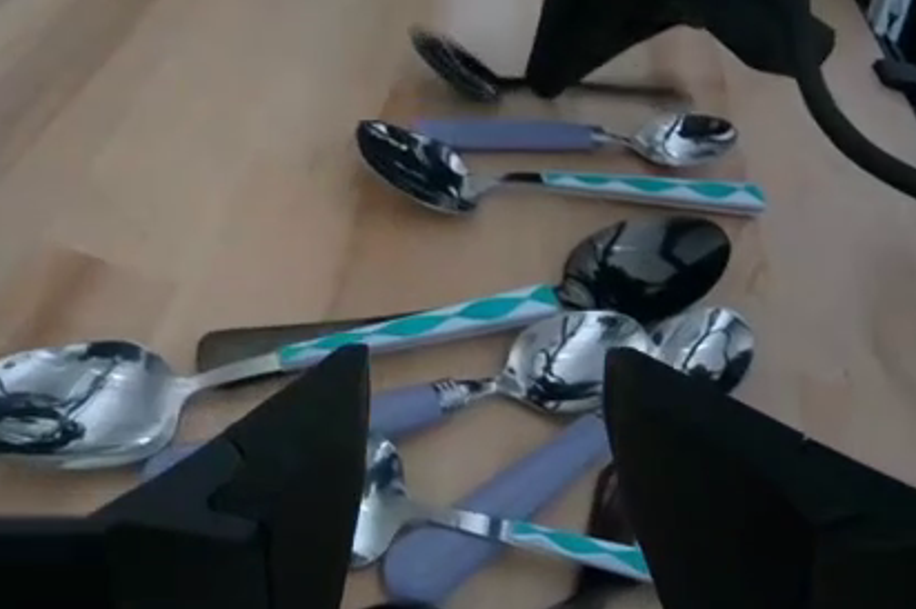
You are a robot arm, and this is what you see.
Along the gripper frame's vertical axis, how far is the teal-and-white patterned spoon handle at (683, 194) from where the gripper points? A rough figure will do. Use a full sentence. The up/down move of the end effector in its own frame that lines it up with the teal-and-white patterned spoon handle at (683, 194) is 1 inch down.
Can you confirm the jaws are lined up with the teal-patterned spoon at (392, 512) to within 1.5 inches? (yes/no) No.
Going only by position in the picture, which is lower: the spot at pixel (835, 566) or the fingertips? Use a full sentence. The spot at pixel (835, 566) is lower in the picture.
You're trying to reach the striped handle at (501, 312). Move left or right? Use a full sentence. To reach the striped handle at (501, 312), the hand has to go right.
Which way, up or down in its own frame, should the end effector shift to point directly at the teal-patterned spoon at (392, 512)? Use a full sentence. In the tool frame, pointing straight at the teal-patterned spoon at (392, 512) requires the gripper to move down.
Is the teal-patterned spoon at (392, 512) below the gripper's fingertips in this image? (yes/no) Yes.
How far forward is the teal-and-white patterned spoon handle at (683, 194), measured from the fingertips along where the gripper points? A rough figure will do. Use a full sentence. Measured along the approach axis, the fingertips are short of the teal-and-white patterned spoon handle at (683, 194) by 8 inches.
